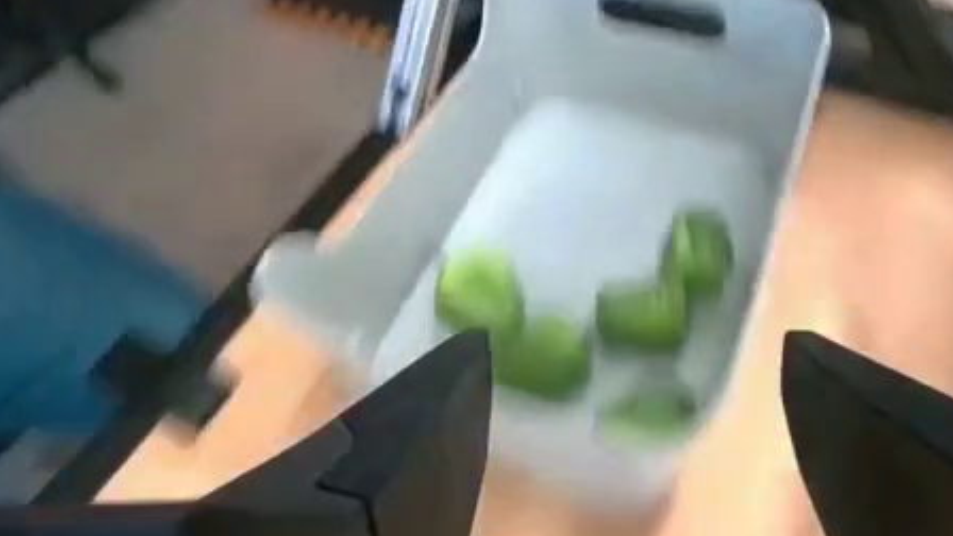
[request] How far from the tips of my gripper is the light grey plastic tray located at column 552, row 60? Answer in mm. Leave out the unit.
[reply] 225
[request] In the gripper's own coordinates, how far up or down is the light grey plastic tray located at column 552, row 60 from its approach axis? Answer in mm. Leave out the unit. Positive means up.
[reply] 24
